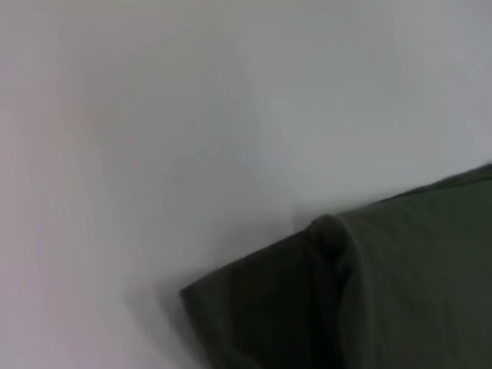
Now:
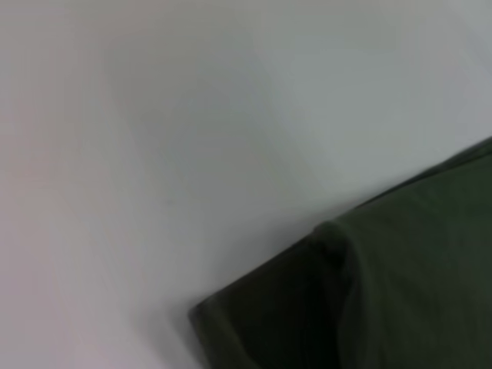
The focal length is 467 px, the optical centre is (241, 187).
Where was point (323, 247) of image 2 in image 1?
[320, 240]
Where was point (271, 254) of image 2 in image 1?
[266, 244]
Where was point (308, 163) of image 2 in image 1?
[306, 163]
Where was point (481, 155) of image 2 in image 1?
[467, 182]
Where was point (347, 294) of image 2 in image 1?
[343, 287]
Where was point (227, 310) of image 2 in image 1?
[219, 291]
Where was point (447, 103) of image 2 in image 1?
[437, 130]
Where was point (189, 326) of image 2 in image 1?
[179, 302]
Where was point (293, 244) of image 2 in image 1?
[287, 237]
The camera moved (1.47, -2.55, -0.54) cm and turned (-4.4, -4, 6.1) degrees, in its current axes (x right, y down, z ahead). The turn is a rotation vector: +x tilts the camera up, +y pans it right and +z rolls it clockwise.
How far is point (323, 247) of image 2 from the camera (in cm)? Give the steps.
Match in image 1: (320, 240)
Lens distortion: small
With the camera's turn undone = (320, 240) rotated by (4.4, 4, -6.1) degrees = (357, 194)
Parallax in y = 194 - 247 = -53 px
Pixels from centre = 194 - 187 = 7 px
Depth = (focal length · move down - pixels from centre · move ahead) / parallax = (467 · (-2.55) - 7 · (-0.54)) / (-53) = (-1190.85 - (-3.78)) / (-53) = -1187.07 / (-53) = 22.4 cm
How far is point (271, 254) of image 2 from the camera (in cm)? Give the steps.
Match in image 1: (266, 244)
Lens distortion: small
With the camera's turn undone = (266, 244) rotated by (4.4, 4, -6.1) degrees = (303, 203)
Parallax in y = 203 - 254 = -51 px
Pixels from centre = 203 - 187 = 16 px
Depth = (focal length · move down - pixels from centre · move ahead) / parallax = (467 · (-2.55) - 16 · (-0.54)) / (-51) = (-1190.85 - (-8.64)) / (-51) = -1182.21 / (-51) = 23.2 cm
